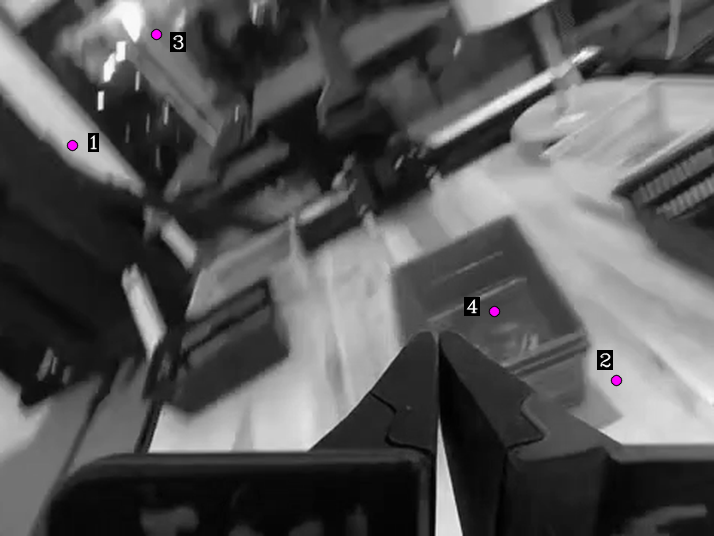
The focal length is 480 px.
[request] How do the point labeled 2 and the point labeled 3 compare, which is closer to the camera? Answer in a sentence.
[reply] It's the point labeled 2.
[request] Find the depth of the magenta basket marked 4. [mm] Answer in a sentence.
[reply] The depth is 390 mm.
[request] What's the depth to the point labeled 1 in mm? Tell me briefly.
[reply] Somewhere near 3226 mm.
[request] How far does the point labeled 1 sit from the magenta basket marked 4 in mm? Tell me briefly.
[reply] roughly 3546 mm
